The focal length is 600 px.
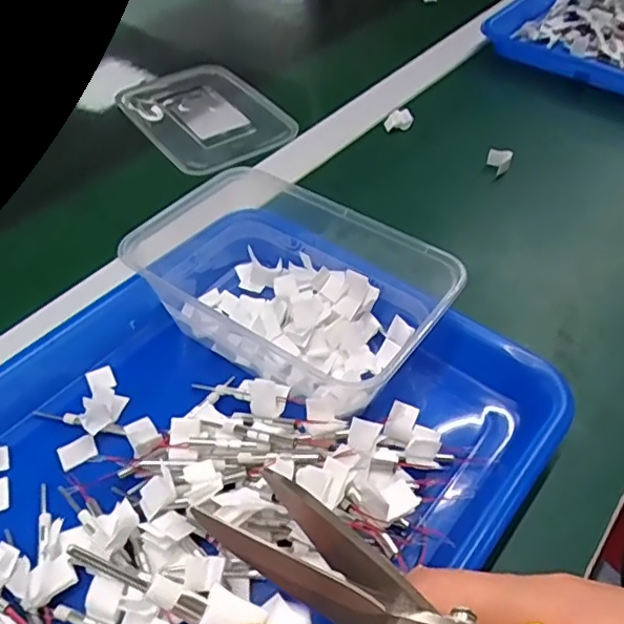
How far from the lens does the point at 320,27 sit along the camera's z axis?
114.7 centimetres

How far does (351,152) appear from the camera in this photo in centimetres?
54.1

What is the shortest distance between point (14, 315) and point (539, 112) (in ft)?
1.547

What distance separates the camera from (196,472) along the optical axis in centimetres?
27.7

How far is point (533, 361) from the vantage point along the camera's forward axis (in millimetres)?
325

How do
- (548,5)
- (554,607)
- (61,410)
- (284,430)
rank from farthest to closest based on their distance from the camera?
(548,5) > (61,410) > (284,430) > (554,607)

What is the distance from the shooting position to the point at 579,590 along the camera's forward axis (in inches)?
6.83

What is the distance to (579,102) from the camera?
0.547 m

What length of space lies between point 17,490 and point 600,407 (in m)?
0.317

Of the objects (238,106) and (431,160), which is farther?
(238,106)

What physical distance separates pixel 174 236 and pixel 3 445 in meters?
0.144

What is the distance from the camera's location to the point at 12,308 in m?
0.485

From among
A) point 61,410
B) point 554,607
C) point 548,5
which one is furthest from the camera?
point 548,5

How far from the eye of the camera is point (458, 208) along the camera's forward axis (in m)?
0.499

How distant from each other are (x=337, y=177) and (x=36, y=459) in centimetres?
34.8

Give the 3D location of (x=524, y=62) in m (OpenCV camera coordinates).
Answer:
(0.210, -0.246, 0.592)

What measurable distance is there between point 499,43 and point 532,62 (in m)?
0.039

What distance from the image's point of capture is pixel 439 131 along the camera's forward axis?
501mm

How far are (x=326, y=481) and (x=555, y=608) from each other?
114 mm

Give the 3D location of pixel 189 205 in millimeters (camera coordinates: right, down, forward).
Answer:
(-73, -64, 358)

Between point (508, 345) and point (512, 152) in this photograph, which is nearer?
point (508, 345)

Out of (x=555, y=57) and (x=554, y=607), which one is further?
(x=555, y=57)

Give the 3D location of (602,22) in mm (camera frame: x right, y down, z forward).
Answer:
(309, -308, 638)
